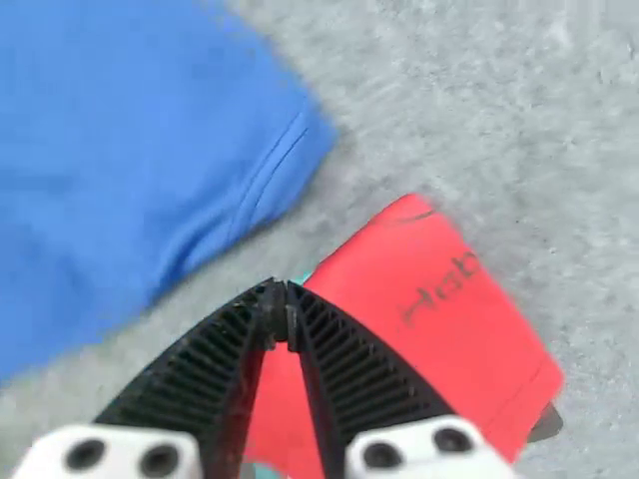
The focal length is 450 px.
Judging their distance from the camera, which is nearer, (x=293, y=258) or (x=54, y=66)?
(x=54, y=66)

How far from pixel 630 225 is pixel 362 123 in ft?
0.624

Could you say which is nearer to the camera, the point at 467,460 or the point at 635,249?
the point at 467,460

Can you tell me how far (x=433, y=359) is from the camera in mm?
225

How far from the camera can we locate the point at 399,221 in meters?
0.219

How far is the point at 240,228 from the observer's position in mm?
232

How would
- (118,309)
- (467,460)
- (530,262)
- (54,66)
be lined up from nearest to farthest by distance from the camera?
(467,460), (54,66), (118,309), (530,262)

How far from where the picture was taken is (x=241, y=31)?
8.07 inches

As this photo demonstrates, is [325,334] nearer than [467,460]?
No

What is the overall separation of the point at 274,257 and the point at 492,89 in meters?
0.145

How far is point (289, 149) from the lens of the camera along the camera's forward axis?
22.5cm

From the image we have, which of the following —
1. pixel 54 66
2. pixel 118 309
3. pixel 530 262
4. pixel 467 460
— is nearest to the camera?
pixel 467 460

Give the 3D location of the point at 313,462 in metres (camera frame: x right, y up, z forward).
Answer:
(0.000, -0.099, 0.197)

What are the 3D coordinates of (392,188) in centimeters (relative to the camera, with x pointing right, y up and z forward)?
(4.2, 2.4, 24.3)

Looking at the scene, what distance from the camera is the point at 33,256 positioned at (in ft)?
0.708

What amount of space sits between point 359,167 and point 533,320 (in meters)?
0.159

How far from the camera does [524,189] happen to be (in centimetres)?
26.2

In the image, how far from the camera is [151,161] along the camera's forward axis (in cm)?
21.3

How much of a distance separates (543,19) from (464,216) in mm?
108

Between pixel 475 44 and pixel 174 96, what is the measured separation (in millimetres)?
150

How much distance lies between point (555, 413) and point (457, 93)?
0.202 meters

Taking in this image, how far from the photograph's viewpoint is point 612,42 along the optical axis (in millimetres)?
245

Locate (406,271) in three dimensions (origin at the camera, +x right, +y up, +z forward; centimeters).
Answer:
(4.5, -1.8, 21.8)
